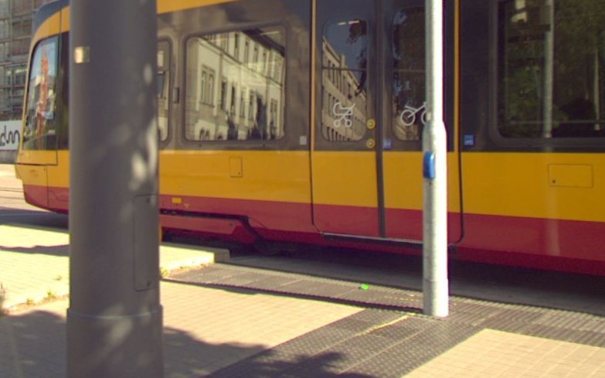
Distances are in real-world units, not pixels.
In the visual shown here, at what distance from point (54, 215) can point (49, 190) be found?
33 cm

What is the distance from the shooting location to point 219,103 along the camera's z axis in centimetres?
838

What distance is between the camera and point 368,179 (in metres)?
7.39

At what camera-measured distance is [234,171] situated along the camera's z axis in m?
8.28

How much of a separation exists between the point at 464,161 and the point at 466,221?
497 mm

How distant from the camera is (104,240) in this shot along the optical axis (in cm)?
1011

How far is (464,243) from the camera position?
6.37 metres

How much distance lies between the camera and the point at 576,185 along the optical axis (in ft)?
20.8

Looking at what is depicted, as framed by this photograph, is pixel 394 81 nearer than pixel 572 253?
No

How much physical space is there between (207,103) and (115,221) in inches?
72.0

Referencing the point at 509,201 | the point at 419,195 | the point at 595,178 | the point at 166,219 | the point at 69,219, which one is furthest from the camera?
the point at 69,219

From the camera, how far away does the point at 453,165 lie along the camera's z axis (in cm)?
575

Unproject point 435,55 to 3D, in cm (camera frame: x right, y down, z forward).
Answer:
(92, -93, 567)

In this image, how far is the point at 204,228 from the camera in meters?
8.64

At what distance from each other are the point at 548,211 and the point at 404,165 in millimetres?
1247

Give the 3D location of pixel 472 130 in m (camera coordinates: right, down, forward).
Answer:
(1.43, -0.51, 6.98)

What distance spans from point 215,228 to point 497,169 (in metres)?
3.20

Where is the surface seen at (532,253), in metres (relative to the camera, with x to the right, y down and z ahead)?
(1.79, 0.47, 6.59)

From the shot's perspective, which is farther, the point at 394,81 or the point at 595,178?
the point at 394,81

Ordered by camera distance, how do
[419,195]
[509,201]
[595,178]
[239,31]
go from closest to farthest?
[595,178] → [509,201] → [419,195] → [239,31]

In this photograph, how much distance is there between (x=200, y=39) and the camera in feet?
28.1

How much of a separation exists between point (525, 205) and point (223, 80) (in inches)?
135
